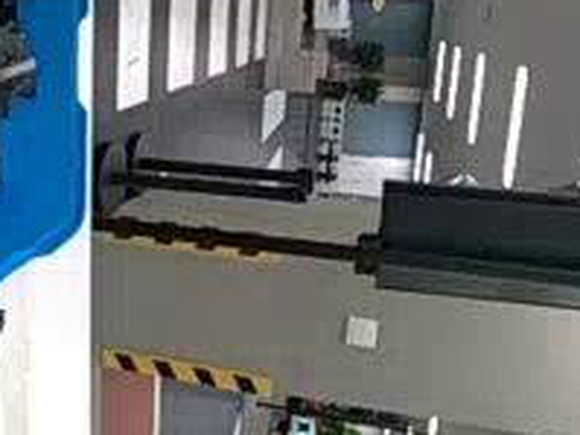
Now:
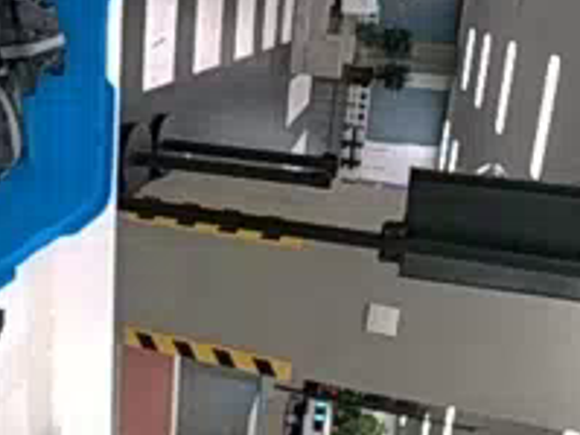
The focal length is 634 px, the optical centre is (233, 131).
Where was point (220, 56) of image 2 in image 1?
[194, 74]
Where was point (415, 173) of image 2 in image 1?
[388, 185]
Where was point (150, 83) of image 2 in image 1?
[124, 103]
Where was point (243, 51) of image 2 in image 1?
[217, 68]
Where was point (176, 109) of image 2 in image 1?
[151, 128]
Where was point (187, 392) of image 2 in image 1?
[169, 414]
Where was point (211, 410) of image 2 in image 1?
[193, 432]
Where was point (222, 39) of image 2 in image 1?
[196, 57]
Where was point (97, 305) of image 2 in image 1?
[74, 325]
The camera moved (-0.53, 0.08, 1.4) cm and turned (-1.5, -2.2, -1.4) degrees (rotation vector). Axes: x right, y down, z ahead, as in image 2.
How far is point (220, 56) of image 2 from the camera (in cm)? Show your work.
In image 1: (194, 74)
Lens distortion: small
Without the rotation = (194, 74) rotated by (1.5, 2.2, 1.4) degrees = (220, 57)
Disparity in y = 57 - 56 = 1 px, too small to triangulate
Depth ≈ 402.7 cm
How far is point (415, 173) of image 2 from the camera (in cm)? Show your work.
In image 1: (388, 185)
Lens distortion: small
Without the rotation = (388, 185) rotated by (1.5, 2.2, 1.4) degrees = (413, 173)
Disparity in x = 413 - 415 = -2 px, too small to triangulate
Depth ≈ 186.3 cm
